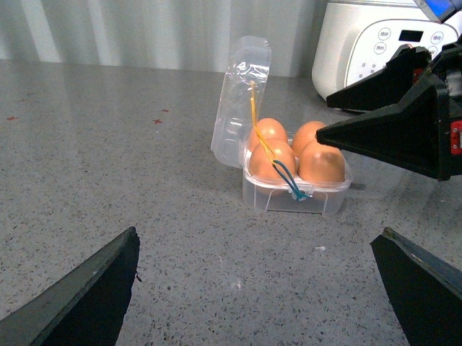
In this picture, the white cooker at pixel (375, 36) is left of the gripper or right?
right
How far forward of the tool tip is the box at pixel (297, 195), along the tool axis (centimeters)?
12.8
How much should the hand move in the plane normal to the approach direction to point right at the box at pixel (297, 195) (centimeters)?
4.9 right, 6.7 down
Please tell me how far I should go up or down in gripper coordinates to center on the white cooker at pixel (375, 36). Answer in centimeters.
3.9 up
